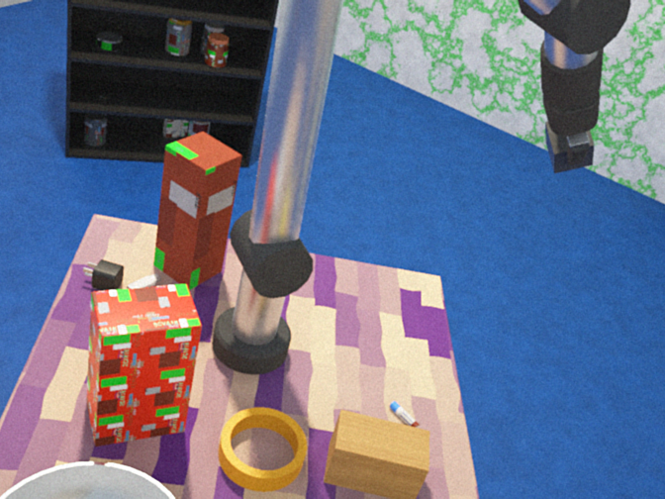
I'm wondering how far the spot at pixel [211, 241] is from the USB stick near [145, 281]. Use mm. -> 104
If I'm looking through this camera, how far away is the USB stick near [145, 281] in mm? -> 1014
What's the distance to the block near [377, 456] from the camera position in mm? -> 800
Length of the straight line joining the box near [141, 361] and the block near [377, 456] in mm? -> 266
